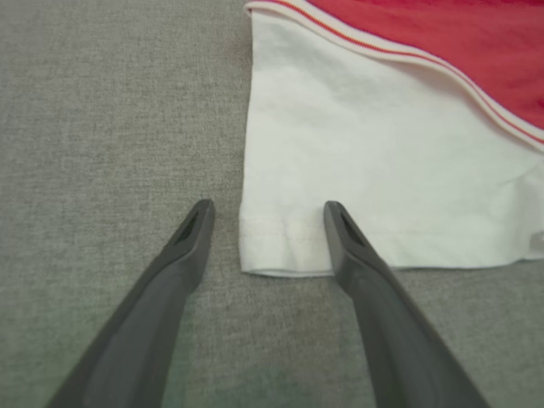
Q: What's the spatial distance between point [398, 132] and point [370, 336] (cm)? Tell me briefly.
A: 8.9cm or so.
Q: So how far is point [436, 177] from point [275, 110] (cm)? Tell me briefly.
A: Approximately 7.3cm.
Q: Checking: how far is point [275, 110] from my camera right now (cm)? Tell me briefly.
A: I'd estimate 11.7cm.
